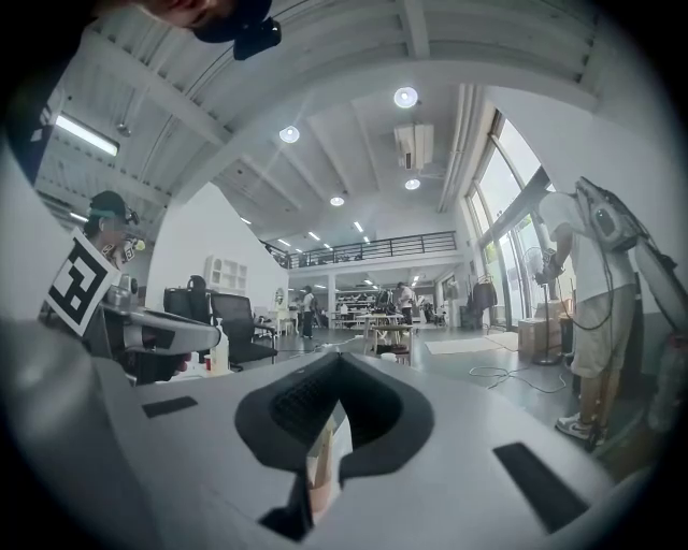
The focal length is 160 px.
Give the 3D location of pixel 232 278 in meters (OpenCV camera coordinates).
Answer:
(-2.558, 0.145, 3.345)

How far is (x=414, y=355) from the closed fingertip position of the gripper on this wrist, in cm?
298.2

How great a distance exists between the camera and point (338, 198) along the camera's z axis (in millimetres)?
5457

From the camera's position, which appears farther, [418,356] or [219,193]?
[219,193]

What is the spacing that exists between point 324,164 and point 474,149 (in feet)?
15.480

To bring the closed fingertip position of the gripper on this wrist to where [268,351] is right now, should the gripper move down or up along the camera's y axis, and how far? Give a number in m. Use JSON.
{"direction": "down", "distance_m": 0.700}

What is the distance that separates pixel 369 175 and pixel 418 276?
14.407 feet

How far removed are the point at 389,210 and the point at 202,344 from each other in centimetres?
695.2

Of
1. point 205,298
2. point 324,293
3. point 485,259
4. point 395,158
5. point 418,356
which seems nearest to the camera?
point 205,298

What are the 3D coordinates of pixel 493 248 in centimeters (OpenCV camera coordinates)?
(394.4, -62.5, 332.7)

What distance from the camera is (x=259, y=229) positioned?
7485 mm

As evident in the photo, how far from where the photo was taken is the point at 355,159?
495.5 cm

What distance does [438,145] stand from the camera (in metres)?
3.597

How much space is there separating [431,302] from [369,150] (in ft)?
19.536

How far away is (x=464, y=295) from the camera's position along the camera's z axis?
4.670m

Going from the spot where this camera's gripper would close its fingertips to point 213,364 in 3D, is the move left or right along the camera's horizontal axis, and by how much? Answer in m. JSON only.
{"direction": "left", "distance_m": 0.666}

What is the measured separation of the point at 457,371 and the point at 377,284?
5.398 meters

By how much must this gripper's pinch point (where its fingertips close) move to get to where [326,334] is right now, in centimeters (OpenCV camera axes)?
(-52.3, 190.0, 478.7)

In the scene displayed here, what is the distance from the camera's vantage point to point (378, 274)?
20.888 ft

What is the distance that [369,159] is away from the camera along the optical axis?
491.6 centimetres

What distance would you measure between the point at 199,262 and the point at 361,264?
504.8 centimetres

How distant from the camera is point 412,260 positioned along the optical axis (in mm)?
5497

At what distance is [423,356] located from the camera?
7.704 ft

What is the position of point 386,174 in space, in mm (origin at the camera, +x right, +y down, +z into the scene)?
(1581, -3585, 5306)

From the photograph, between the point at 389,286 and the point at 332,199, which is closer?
the point at 332,199

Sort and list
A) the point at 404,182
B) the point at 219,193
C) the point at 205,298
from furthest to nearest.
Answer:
the point at 404,182, the point at 219,193, the point at 205,298
